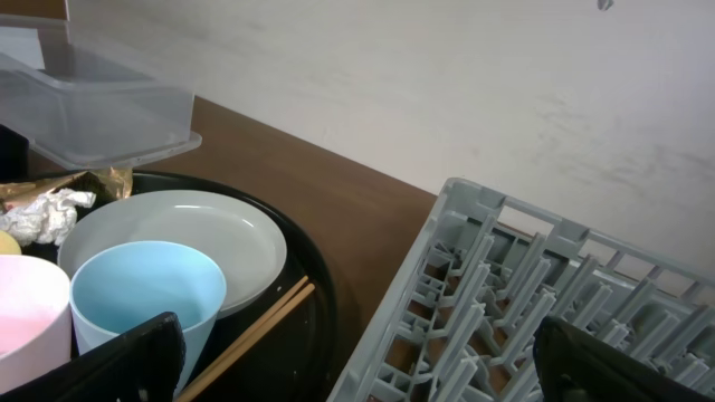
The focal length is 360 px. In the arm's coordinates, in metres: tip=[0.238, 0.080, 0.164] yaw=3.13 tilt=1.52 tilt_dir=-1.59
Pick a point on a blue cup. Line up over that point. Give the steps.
Blue cup: pixel (146, 296)
Where the gripper would land: below the image
Error right in the image: about -0.110 m
Error up in the image: about 0.109 m
Image right, in the arm's axes = (cos(yaw), sin(yaw)) = (cos(3.13), sin(3.13)) = (-1.000, 0.012)
Image up, in the arm's axes = (-sin(yaw), cos(yaw)) = (-0.012, -1.000)
Move = error right * image right + error up * image up = -0.110 * (-1.000, 0.012) + 0.109 * (-0.012, -1.000) = (0.109, -0.110) m
New position = tip + move = (0.238, 0.080) + (0.109, -0.110) = (0.347, -0.030) m
Distance to move = sqrt(0.109^2 + (-0.110)^2) = 0.155 m
Lined up to begin with (within 0.02 m)? 0.155 >= 0.02, so no
